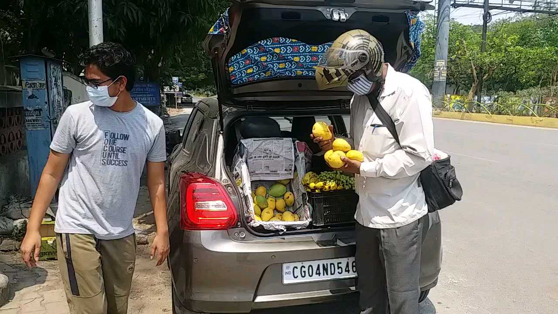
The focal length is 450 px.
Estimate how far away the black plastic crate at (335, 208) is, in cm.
283.4
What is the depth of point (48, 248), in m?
4.10
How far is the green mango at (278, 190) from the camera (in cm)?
326.2
